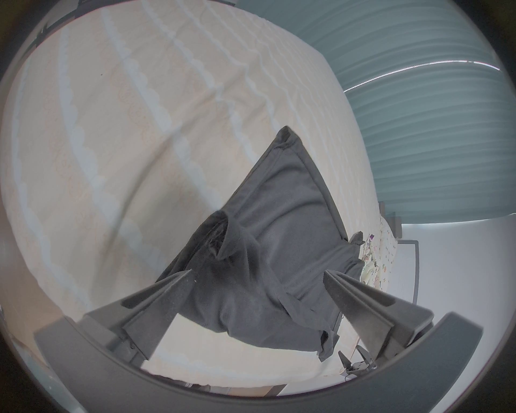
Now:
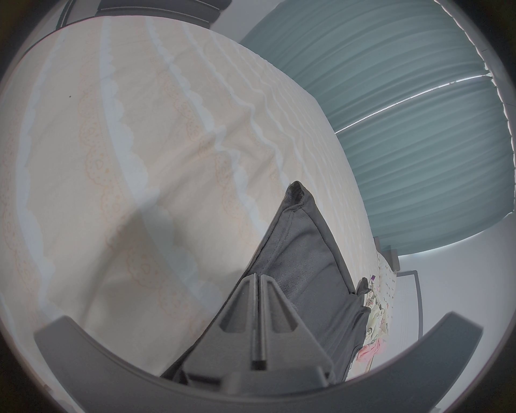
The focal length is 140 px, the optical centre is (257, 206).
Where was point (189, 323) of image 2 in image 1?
[198, 215]
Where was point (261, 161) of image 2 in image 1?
[254, 109]
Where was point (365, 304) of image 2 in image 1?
[360, 258]
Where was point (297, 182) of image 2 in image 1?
[286, 127]
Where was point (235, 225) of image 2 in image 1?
[232, 152]
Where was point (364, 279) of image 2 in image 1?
[360, 232]
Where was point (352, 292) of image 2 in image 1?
[344, 238]
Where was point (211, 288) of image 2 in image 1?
[214, 192]
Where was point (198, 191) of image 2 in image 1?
[205, 128]
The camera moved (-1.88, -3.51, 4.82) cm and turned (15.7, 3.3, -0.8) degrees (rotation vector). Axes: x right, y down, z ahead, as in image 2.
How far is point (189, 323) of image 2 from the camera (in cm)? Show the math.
Same point in image 1: (198, 215)
Lens distortion: too large to triangulate
Estimated depth ≈ 6.8 cm
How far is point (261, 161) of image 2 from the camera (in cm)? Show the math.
Same point in image 1: (254, 109)
Lens distortion: too large to triangulate
Estimated depth ≈ 16.2 cm
